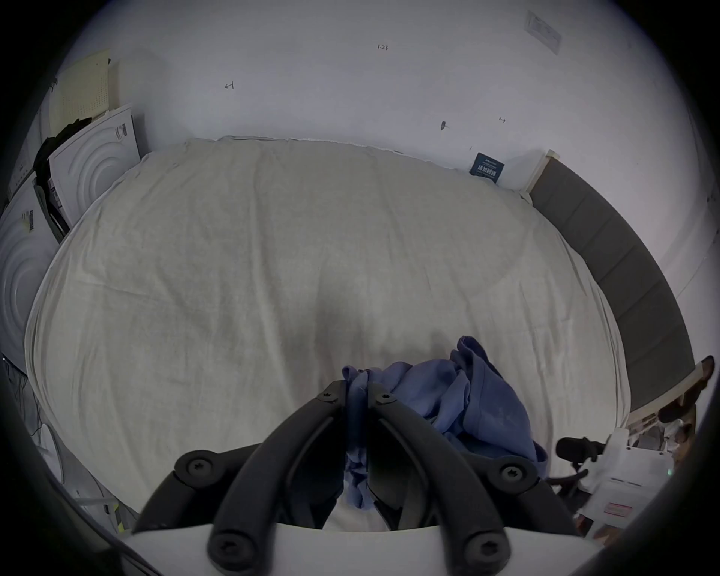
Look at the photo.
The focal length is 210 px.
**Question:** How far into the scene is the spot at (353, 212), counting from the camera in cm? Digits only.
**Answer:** 41.5

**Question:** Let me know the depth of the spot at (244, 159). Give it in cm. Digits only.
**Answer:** 51.2

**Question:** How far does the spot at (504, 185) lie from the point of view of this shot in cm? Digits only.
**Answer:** 91.2

